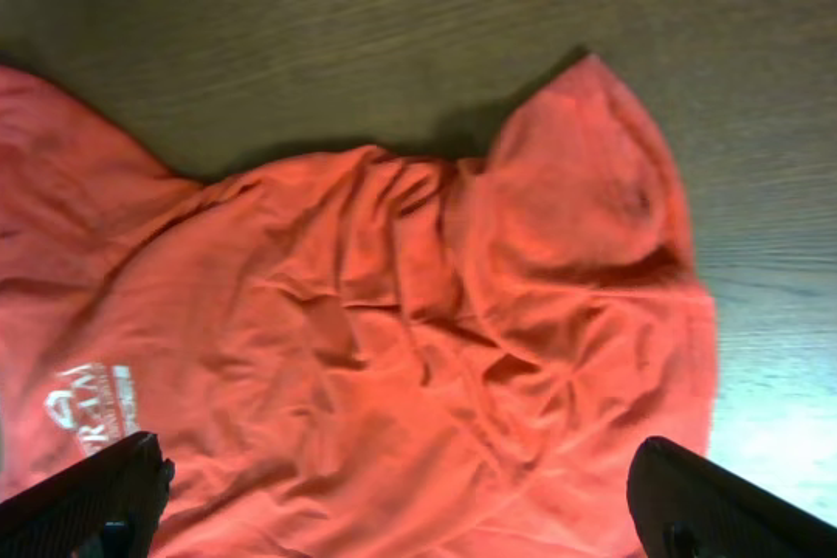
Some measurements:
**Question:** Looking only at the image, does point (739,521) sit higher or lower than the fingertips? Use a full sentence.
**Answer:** Point (739,521) is lower in the image.

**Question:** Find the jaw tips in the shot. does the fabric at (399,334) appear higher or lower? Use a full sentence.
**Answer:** The fabric at (399,334) is higher in the shot.

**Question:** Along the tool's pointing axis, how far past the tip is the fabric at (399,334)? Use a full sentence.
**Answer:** Looking down the gripper's axis, the fingertips are behind the fabric by 20.4 centimetres.

